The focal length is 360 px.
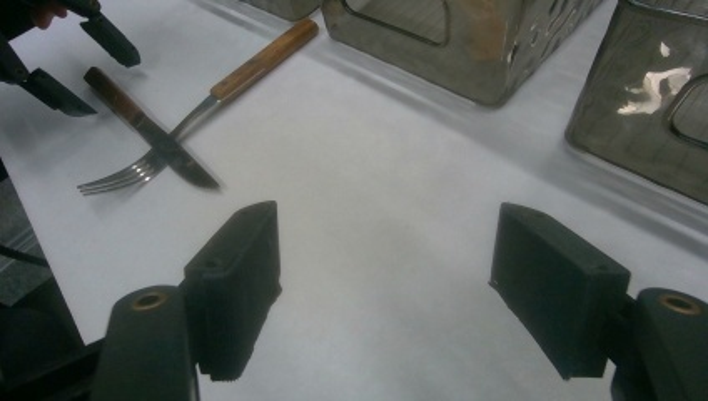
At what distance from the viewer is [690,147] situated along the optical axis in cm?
14.3

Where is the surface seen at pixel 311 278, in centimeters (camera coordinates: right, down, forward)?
(-2.1, 3.8, 17.9)

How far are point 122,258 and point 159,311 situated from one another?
180 mm

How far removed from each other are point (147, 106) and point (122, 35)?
0.200 feet

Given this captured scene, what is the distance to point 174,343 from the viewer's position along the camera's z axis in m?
0.054

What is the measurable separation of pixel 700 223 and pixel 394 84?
17.2 centimetres

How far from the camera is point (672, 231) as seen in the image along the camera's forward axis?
157mm

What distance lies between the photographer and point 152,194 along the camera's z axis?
9.11 inches

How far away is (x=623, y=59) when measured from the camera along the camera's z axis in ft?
0.452

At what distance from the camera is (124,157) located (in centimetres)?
25.6

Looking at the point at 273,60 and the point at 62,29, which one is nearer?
the point at 273,60

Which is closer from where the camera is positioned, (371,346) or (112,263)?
(371,346)

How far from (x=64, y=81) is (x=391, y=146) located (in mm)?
317

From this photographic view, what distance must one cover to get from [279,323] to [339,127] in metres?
0.122

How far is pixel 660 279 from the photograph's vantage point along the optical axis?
148mm

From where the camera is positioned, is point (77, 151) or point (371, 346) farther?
point (77, 151)

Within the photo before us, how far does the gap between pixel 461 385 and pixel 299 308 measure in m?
0.078

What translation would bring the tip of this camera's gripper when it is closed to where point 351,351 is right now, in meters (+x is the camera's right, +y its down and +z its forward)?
(-0.010, 0.059, 0.045)

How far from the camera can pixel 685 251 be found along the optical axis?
15.1 cm

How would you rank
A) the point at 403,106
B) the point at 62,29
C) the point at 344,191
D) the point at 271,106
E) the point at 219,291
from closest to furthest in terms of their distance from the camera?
the point at 219,291
the point at 344,191
the point at 403,106
the point at 271,106
the point at 62,29

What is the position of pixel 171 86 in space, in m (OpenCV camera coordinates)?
(-0.147, -0.092, 0.291)

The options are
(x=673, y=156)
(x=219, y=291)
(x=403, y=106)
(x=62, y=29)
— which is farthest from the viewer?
(x=62, y=29)

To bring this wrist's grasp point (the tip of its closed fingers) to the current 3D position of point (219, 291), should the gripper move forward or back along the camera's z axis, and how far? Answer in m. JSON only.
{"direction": "back", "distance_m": 0.047}

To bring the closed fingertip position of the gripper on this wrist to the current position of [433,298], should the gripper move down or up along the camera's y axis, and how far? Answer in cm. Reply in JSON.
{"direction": "down", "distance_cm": 3.7}

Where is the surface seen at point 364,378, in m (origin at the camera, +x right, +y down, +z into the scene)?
(0.005, 0.074, 0.151)

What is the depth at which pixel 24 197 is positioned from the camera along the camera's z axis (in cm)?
25.6

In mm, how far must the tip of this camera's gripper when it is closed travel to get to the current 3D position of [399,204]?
81
